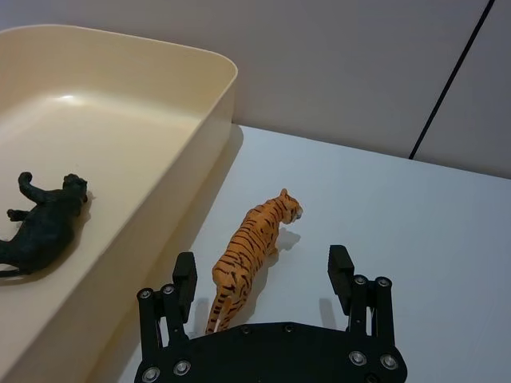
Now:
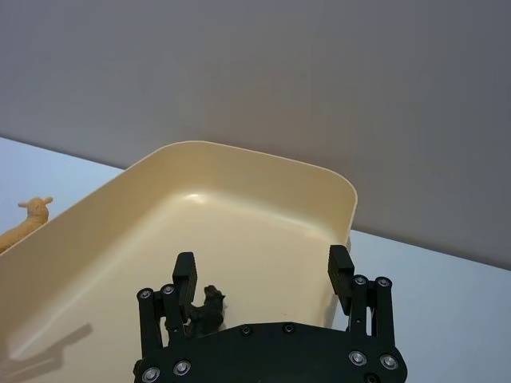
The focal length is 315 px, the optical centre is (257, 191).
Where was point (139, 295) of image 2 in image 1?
on the gripper
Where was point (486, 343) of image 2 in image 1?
[360, 211]
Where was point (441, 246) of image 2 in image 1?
[331, 135]
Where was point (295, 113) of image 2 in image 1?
out of view
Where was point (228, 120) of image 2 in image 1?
out of view
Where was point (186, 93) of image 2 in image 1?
out of view
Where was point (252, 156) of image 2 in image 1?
[125, 41]
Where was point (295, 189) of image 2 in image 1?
[177, 78]
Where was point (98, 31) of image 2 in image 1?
out of view
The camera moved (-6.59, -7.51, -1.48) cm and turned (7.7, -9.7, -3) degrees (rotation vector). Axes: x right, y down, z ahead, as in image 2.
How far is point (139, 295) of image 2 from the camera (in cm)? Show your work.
In image 1: it moves with the camera, so can't triangulate
Depth ~ 14.8 cm
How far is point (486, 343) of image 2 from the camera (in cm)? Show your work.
In image 1: (360, 211)
Lens distortion: small
With the camera's turn undone = (360, 211) rotated by (-7.7, 9.7, 3) degrees = (423, 265)
Shift in y = 265 - 343 = -78 px
Pixels from centre = 265 - 191 = 74 px
Depth = (focal length * move down - pixels from centre * move ahead) / shift = (315 * (-7.51) - 74 * (-1.48)) / (-78) = (-2365.65 - (-109.52)) / (-78) = -2256.13 / (-78) = 28.9 cm
